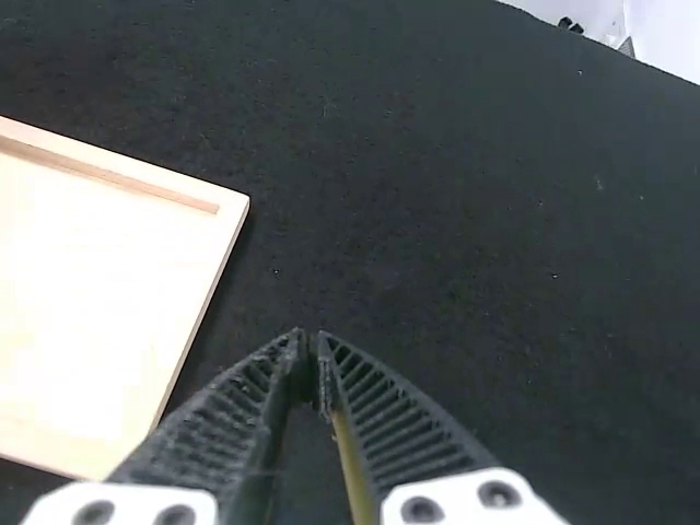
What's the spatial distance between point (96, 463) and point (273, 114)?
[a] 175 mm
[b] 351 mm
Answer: a
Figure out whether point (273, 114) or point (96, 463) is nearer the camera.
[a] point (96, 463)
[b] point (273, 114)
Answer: a
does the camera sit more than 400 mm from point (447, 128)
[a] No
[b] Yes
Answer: a
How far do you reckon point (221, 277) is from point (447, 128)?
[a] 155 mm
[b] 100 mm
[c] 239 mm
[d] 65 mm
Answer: a
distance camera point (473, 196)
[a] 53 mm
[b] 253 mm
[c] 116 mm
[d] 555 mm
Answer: b
